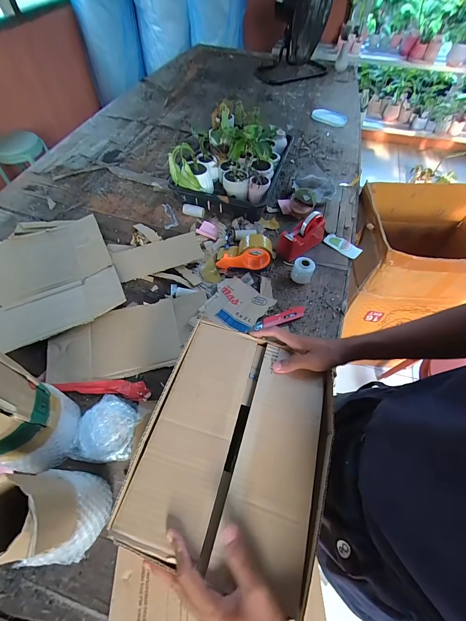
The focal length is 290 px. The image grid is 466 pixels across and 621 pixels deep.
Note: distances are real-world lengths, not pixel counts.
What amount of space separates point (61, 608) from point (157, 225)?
902 millimetres

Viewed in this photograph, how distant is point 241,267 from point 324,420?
495 millimetres

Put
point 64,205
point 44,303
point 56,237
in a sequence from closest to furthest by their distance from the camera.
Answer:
1. point 44,303
2. point 56,237
3. point 64,205

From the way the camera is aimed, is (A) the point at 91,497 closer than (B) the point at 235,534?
No

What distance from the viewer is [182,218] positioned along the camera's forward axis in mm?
971

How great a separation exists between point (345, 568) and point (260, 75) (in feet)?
6.96

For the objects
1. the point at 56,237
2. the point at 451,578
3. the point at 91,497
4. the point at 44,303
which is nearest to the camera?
the point at 451,578

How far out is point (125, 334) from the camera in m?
0.71

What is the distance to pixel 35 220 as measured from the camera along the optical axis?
3.054 feet

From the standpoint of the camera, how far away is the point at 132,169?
1100 mm

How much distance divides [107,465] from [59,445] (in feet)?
0.31

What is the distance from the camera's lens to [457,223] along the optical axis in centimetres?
118.4

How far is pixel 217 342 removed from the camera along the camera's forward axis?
0.51 m

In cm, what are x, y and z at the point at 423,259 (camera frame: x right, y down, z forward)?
(56.1, -15.1, 84.3)

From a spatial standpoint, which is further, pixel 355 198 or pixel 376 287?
pixel 355 198

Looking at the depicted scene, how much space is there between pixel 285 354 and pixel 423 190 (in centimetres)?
100.1

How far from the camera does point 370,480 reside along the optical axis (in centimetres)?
33.0

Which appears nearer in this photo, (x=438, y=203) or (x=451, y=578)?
(x=451, y=578)

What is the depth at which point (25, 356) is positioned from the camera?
0.65m

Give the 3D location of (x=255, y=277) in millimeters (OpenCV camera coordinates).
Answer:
(65, -97, 838)

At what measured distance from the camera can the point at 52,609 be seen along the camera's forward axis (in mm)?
444

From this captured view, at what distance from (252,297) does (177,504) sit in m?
0.52

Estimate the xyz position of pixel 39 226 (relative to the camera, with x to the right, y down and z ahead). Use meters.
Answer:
(-0.606, -0.264, 0.898)
